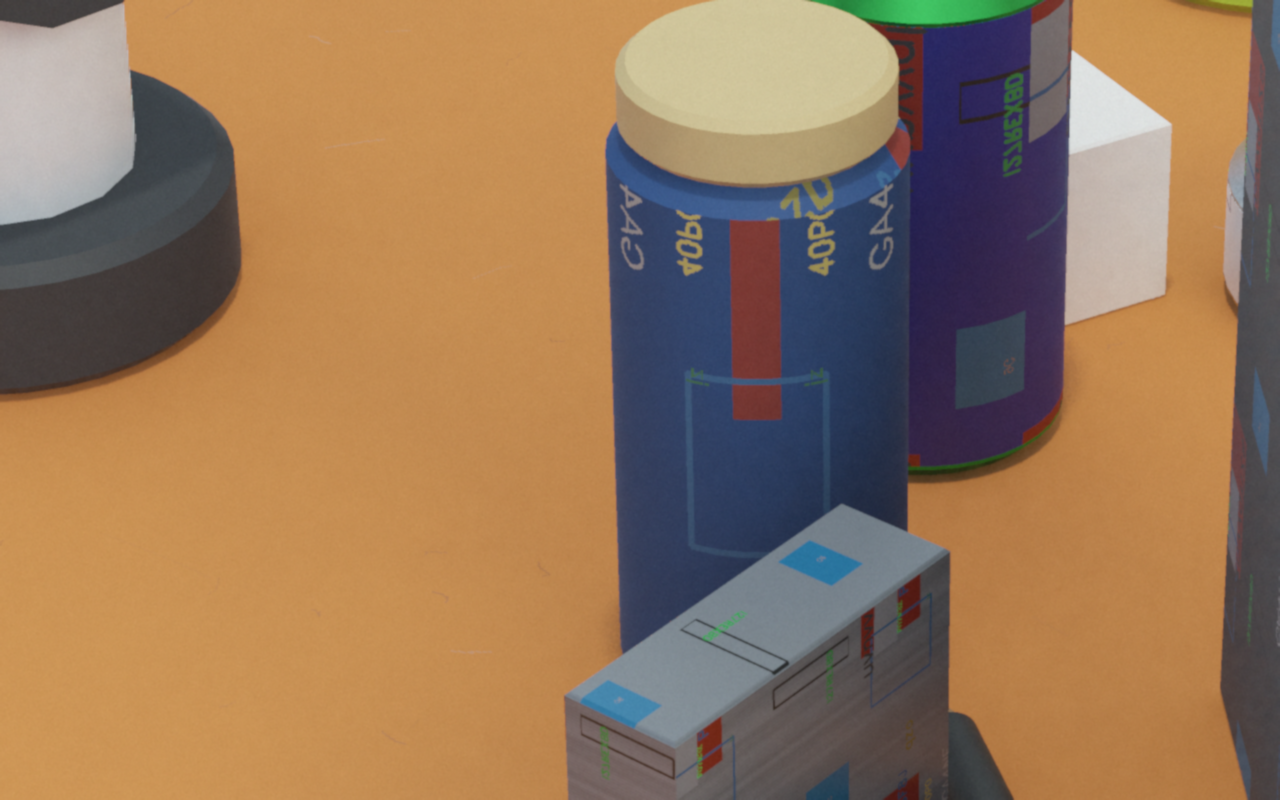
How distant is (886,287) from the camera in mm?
987

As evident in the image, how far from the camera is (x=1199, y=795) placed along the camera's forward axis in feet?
3.318

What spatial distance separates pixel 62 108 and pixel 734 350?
235 millimetres

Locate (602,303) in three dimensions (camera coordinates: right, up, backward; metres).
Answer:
(-0.009, 0.023, -1.186)

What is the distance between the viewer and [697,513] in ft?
3.292

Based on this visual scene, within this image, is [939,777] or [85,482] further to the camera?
[85,482]

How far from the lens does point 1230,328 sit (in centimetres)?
117.0

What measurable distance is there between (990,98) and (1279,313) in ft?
0.469

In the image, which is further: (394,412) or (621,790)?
(394,412)

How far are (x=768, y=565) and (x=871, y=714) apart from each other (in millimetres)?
35

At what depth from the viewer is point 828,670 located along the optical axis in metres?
0.934

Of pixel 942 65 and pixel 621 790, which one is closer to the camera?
pixel 621 790

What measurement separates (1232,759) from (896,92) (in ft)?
0.528

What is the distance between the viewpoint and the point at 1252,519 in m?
0.985

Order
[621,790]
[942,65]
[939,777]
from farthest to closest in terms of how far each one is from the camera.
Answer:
[942,65] > [939,777] > [621,790]

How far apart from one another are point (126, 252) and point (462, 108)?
0.151 m

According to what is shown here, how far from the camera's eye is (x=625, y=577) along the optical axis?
1.033 m

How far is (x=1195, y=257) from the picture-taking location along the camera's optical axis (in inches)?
47.19

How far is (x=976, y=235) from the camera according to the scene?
1082 millimetres

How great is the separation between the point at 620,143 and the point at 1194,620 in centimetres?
17.9

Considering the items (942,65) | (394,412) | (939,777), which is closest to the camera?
(939,777)

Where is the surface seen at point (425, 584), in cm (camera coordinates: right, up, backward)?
(-4.8, -4.1, -108.5)

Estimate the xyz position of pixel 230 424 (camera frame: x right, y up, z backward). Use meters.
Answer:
(-0.096, -0.006, -1.143)
